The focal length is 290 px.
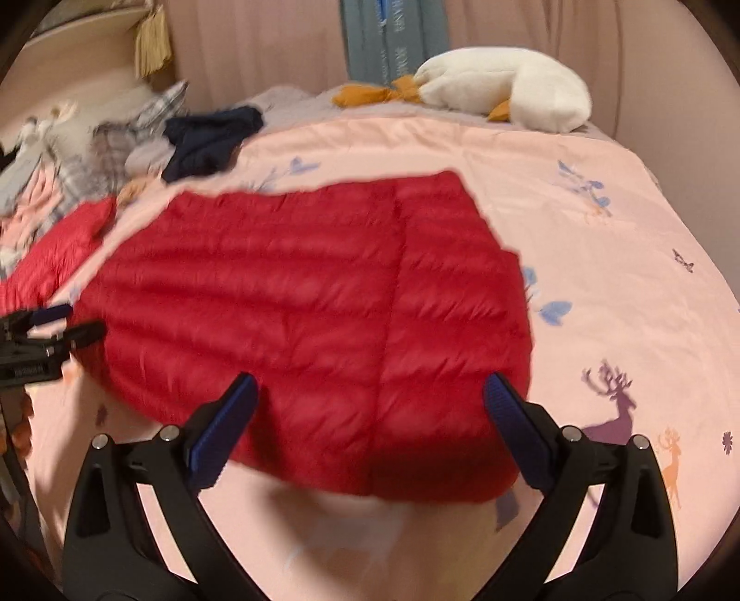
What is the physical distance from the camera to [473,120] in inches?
19.61

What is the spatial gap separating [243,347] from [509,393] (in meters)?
0.122

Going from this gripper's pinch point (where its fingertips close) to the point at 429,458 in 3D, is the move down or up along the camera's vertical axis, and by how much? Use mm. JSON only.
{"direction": "down", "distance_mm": 32}

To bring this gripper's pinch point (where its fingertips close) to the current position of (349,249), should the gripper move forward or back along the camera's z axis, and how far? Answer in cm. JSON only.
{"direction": "forward", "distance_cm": 2.5}

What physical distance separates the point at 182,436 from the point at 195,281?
121mm

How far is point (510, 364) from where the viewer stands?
0.399 feet

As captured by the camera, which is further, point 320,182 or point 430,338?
point 320,182

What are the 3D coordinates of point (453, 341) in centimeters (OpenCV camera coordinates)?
(3.8, 2.2, 12.7)

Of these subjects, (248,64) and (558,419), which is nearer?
(558,419)

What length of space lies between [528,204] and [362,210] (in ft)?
0.866

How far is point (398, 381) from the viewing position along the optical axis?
0.118 m

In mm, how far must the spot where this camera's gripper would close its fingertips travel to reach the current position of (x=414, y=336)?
26

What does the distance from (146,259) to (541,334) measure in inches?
12.93

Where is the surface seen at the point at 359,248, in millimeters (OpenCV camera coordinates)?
(-6, -25, 155)

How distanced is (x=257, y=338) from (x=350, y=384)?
2.04 inches

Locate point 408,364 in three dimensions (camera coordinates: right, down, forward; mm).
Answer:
(16, 31, 121)

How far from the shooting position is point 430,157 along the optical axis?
463 mm

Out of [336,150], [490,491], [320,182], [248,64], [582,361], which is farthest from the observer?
[248,64]

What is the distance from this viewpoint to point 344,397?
4.48 inches

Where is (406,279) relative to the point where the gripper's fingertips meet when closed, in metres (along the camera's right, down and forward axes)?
(0.018, -0.044, 0.021)

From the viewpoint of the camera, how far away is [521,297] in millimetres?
159

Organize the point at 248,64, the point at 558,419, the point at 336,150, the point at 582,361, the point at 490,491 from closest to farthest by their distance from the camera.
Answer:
the point at 490,491
the point at 558,419
the point at 582,361
the point at 336,150
the point at 248,64

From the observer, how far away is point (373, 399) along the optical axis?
113mm

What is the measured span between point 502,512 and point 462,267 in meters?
0.151

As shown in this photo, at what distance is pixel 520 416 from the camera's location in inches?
3.17

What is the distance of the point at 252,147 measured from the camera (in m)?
0.563

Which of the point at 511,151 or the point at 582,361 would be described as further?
the point at 511,151
